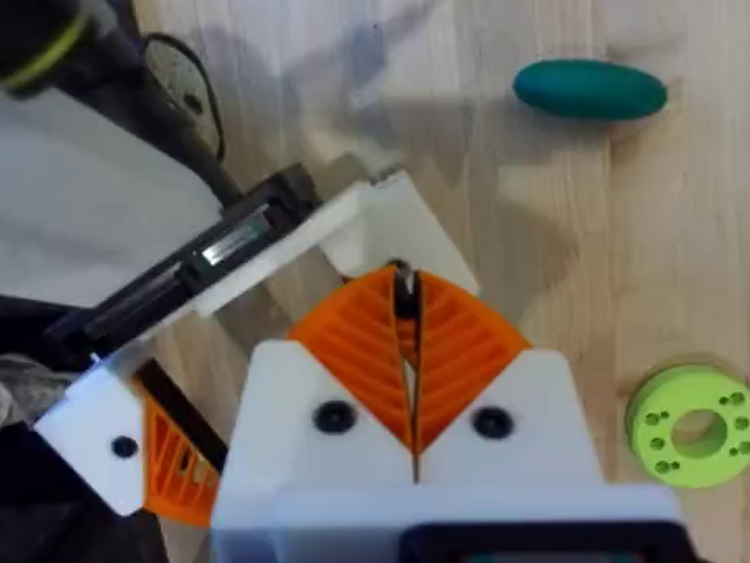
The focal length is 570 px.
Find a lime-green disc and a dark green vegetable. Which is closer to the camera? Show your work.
Lime-green disc: pixel (696, 463), depth ≈ 39.7 cm
Dark green vegetable: pixel (580, 88), depth ≈ 33.0 cm
Depths: 33.0 < 39.7
Closer to the camera: dark green vegetable
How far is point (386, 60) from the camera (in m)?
0.359
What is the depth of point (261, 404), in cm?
14.1
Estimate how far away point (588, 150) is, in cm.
36.7
